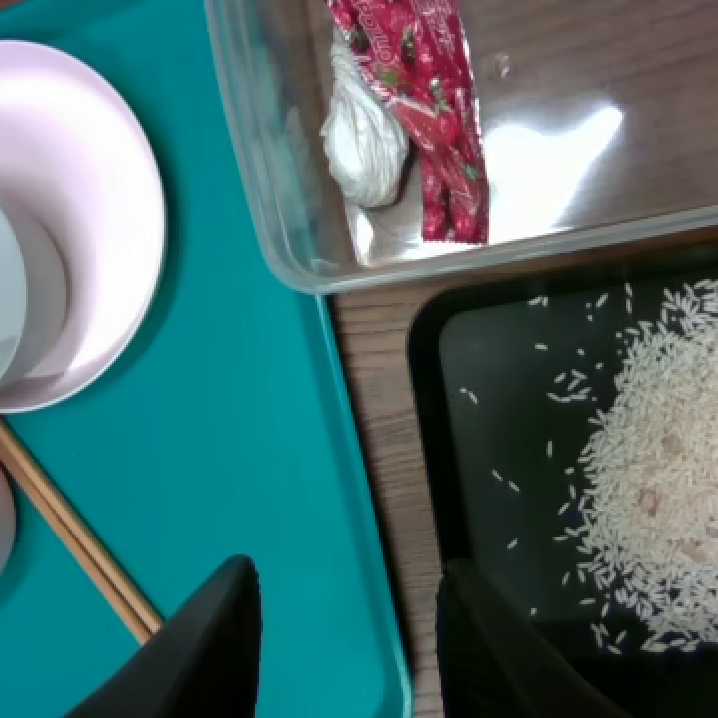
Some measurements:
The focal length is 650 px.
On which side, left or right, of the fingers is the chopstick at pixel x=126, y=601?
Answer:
left
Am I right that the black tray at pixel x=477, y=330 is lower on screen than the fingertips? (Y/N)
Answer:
N
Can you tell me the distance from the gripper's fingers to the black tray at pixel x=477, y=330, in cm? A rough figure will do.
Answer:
22 centimetres
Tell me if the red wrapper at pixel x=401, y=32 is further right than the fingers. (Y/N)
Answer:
Y
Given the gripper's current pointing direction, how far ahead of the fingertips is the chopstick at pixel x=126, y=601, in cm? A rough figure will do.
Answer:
18 centimetres
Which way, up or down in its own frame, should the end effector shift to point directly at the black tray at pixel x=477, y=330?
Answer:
down
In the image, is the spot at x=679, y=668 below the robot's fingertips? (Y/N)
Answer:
Y
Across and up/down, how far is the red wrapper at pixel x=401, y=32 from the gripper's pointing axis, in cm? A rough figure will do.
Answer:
2 centimetres right, 8 centimetres up
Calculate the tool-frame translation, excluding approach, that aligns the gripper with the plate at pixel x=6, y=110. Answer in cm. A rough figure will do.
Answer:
18 centimetres left, 5 centimetres up
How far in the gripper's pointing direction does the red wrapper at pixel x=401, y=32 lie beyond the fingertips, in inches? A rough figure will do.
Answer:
9 inches
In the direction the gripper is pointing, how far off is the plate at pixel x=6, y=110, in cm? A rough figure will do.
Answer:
29 centimetres
